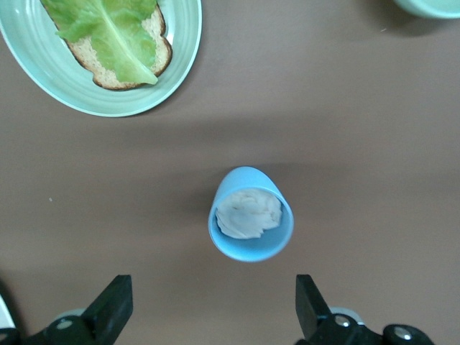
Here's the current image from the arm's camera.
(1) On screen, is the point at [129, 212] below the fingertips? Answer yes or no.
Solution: No
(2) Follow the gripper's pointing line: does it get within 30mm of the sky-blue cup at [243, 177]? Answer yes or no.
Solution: No
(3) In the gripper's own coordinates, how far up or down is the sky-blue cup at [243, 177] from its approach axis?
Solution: Up 48mm
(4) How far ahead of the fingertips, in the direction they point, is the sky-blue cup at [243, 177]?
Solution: 133mm
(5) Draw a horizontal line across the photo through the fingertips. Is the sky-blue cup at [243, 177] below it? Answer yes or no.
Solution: No
